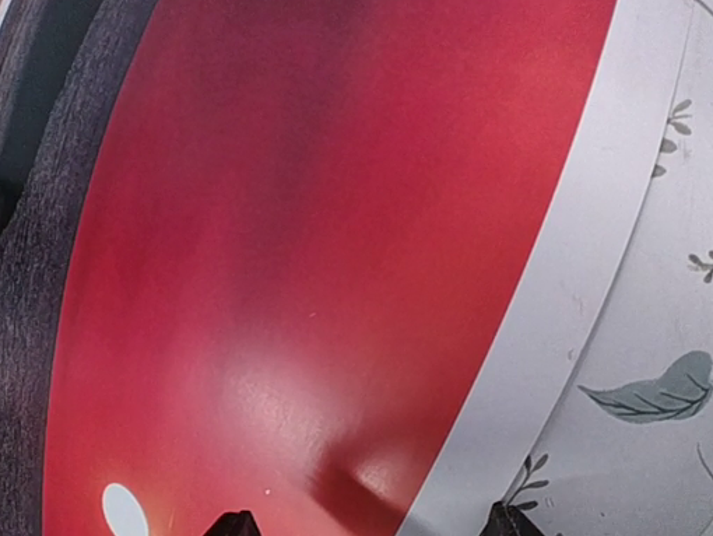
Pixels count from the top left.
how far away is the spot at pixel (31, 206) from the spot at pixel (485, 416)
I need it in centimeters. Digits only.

17.2

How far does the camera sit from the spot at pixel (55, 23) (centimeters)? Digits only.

15.4

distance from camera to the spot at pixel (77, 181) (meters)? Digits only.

0.141

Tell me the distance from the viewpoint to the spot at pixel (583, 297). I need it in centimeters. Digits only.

8.6

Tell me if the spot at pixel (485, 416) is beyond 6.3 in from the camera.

No

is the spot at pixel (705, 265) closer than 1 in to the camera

No

